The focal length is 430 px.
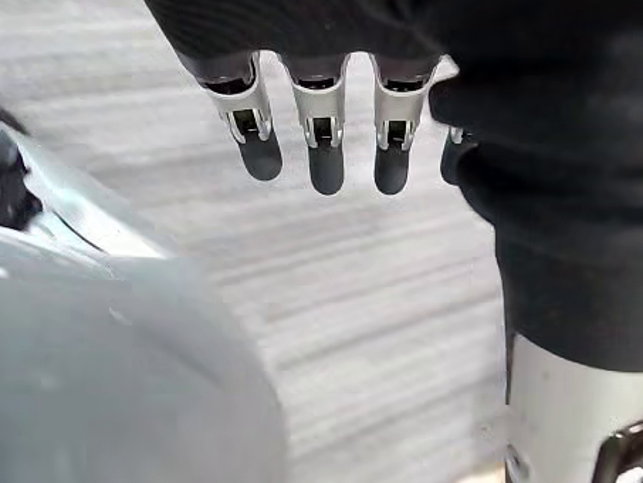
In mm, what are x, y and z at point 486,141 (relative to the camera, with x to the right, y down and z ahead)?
(24, -14, 62)

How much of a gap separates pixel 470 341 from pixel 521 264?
626 mm

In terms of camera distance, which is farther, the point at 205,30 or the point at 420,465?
the point at 420,465

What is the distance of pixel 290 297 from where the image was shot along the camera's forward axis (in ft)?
1.917

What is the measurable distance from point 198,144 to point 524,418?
571mm

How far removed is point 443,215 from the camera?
25.73 inches

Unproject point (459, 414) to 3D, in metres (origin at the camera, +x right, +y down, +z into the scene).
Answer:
(0.211, 0.264, 0.616)

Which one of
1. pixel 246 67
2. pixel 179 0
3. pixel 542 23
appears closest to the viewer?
pixel 542 23

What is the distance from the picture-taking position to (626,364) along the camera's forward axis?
59 mm

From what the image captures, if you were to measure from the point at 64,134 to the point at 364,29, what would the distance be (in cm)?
56.6

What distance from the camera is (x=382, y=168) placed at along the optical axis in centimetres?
20.0

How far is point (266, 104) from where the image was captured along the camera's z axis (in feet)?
0.520

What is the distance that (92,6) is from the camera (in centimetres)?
58.6

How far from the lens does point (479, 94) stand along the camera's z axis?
5.8 cm

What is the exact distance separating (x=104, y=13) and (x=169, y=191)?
0.222 m

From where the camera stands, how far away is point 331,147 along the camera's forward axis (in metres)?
0.187

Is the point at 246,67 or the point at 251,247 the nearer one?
the point at 246,67

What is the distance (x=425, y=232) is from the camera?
643 mm

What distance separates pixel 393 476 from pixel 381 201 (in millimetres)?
400

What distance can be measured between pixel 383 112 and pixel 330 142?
2.8cm

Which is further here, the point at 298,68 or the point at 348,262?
the point at 348,262

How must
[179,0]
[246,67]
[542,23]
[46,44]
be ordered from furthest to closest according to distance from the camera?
[46,44], [246,67], [179,0], [542,23]

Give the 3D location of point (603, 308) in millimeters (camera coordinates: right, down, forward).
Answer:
(41, 10, 57)
